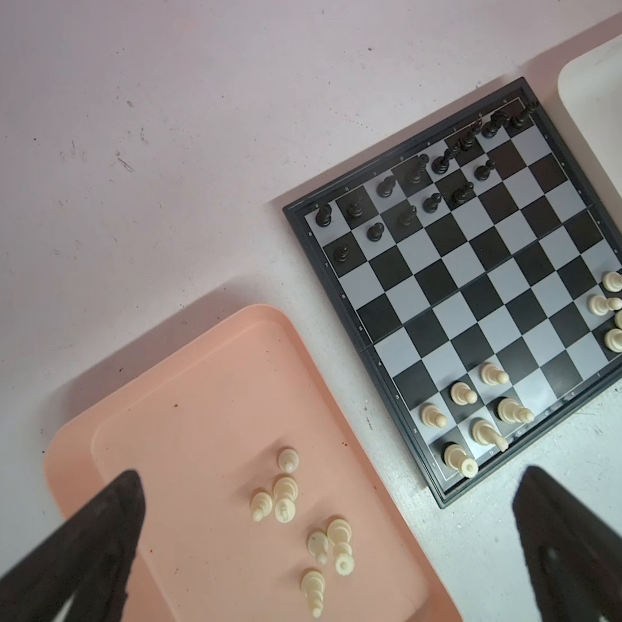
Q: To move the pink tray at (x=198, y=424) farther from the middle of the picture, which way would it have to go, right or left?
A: left
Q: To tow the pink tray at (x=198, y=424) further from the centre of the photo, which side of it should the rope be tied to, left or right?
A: left
